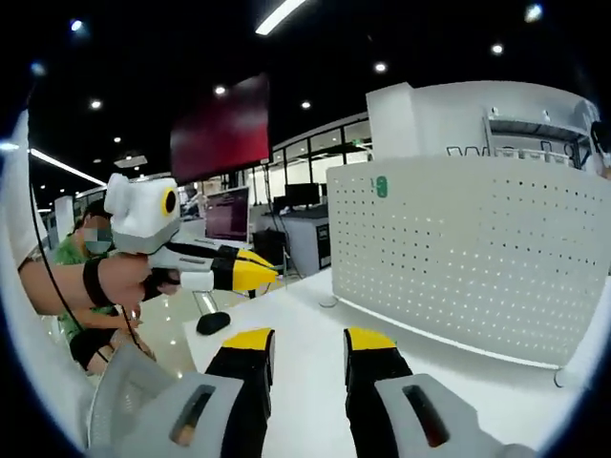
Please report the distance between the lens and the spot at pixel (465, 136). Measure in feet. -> 5.7
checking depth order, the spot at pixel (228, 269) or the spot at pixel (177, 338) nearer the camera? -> spot at pixel (228, 269)
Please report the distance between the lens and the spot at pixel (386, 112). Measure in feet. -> 7.5
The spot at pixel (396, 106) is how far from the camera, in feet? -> 7.0
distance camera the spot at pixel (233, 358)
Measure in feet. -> 0.2
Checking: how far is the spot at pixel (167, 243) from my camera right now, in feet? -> 0.6
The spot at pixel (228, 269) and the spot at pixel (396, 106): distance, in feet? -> 9.6
